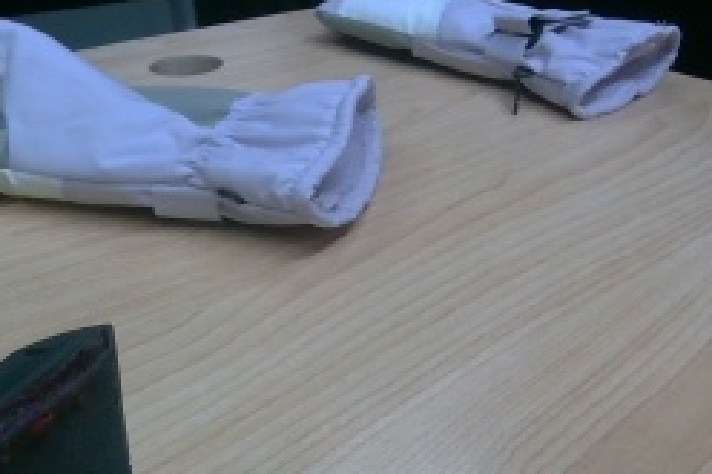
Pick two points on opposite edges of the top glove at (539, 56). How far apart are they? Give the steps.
Actual size ≈ 23.7 cm
Endpoints: (324, 21), (661, 77)
Size in the image = √((661 - 324)² + (77 - 21)²) = 342 px
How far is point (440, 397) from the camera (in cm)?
17.8
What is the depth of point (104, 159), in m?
0.240
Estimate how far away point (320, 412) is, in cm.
17.4
